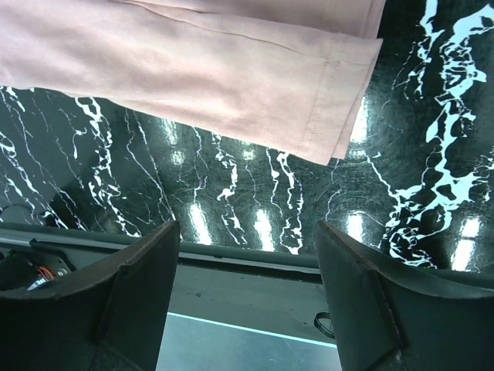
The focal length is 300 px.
Distance from the claw tips to the salmon-pink cloth at 272,73 is estimated at 124 mm.
